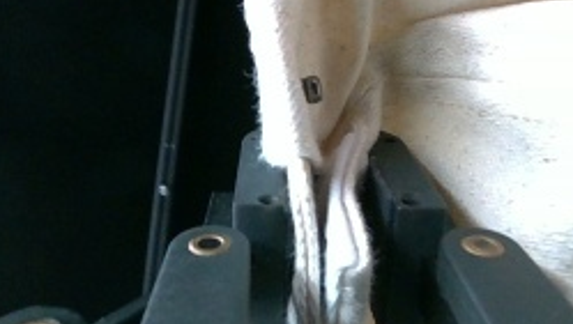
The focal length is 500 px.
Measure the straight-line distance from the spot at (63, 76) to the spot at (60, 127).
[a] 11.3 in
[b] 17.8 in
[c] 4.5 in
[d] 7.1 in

[c]

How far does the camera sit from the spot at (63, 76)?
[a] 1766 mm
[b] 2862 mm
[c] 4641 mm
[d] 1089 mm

[d]

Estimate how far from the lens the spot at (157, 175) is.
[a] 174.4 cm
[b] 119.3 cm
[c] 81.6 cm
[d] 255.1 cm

[b]

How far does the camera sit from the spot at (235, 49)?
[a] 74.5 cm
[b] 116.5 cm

[b]

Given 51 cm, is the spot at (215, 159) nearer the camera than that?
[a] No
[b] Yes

[a]

